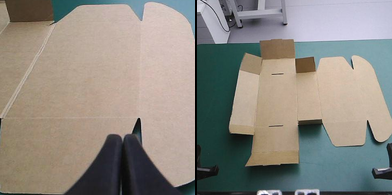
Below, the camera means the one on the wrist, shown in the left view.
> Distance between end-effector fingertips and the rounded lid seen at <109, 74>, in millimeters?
About 307 mm.
